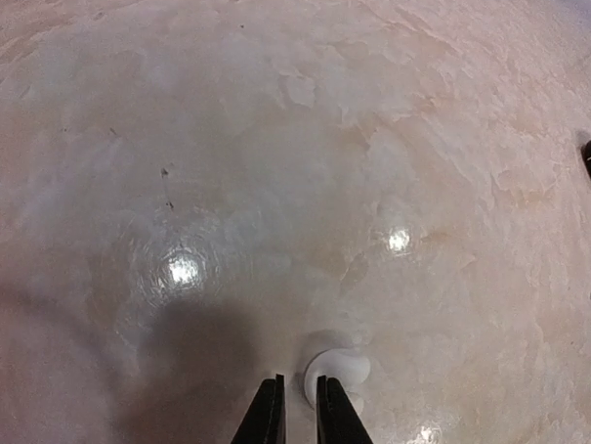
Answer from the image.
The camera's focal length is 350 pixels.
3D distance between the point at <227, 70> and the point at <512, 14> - 31.0 centimetres
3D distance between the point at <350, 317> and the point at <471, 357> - 6.8 centimetres
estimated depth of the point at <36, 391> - 8.7 centimetres
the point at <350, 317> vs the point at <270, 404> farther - the point at <350, 317>
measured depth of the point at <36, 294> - 9.6 centimetres
